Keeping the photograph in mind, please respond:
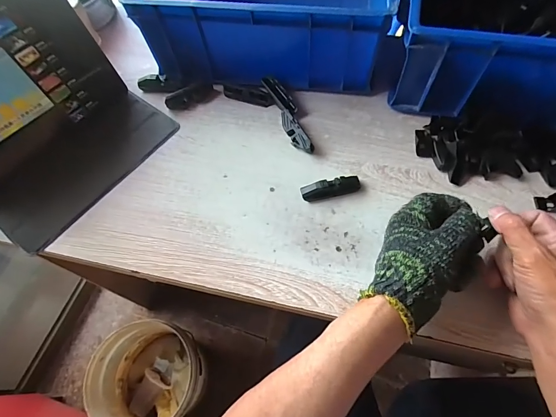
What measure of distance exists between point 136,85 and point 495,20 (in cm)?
55.2

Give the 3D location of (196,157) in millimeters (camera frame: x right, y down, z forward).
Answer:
(-112, -71, 463)

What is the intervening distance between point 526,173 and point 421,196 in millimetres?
182

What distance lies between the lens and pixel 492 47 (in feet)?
1.191

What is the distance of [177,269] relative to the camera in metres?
0.391

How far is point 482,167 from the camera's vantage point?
1.372ft

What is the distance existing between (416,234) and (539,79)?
0.819ft

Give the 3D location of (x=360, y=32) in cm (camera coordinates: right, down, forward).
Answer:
(10.1, -21.4, 41.0)

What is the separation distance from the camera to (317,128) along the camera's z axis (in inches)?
18.57

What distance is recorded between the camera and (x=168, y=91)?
51.2 centimetres

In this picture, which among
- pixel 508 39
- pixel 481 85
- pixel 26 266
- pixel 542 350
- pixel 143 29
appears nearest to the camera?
pixel 542 350

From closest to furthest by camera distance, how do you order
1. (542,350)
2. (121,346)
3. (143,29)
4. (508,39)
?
(542,350)
(508,39)
(143,29)
(121,346)

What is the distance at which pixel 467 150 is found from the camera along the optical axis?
0.424 metres

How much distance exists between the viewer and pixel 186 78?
0.500 metres

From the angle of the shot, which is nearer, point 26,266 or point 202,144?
point 202,144

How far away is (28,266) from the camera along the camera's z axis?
3.626 feet

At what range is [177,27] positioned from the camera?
1.427 ft

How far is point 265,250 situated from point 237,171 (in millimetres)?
120

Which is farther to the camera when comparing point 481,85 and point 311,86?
point 311,86

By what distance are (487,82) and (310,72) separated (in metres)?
0.219

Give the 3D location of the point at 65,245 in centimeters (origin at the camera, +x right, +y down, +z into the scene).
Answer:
(-25.7, 4.5, 40.5)

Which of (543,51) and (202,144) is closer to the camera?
(543,51)

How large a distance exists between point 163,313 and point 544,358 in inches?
40.64
